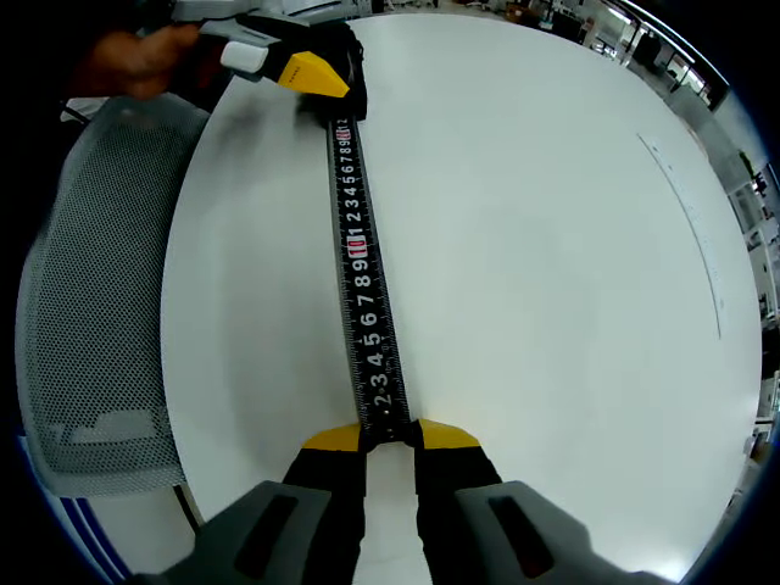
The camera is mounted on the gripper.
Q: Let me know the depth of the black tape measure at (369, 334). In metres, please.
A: approx. 0.121 metres
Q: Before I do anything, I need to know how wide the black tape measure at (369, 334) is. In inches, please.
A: approx. 0.9 inches
